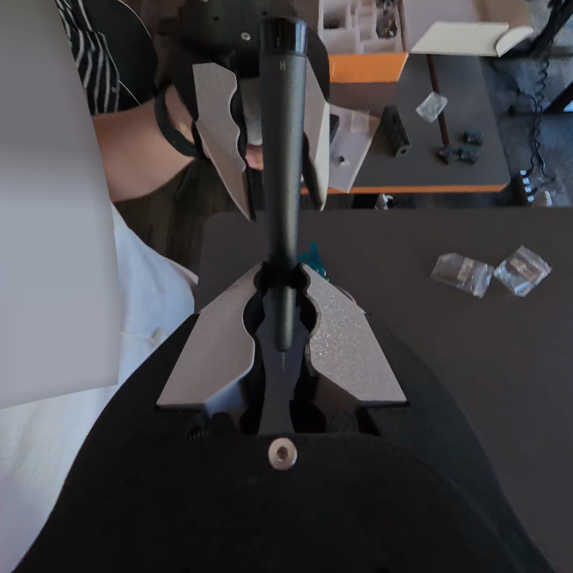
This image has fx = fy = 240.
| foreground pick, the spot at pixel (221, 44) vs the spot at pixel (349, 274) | the spot at pixel (221, 44) |
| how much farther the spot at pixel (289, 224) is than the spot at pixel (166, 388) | 43 mm |
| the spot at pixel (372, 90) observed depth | 844 mm |
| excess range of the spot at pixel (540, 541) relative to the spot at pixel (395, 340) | 141 mm |
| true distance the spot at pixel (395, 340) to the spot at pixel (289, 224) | 65 mm |
